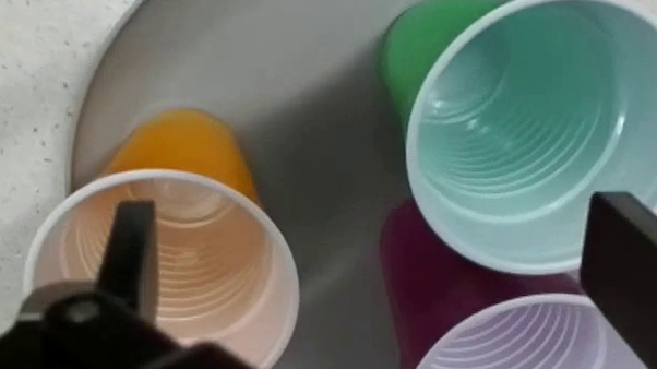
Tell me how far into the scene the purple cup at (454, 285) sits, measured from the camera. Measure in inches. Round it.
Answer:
12
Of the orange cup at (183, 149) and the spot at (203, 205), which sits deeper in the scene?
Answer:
spot at (203, 205)
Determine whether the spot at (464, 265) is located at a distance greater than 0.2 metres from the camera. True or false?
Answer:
True
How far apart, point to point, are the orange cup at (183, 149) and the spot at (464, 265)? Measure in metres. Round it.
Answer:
0.12
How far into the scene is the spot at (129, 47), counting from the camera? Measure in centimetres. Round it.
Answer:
34
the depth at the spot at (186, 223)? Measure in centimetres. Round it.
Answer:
37
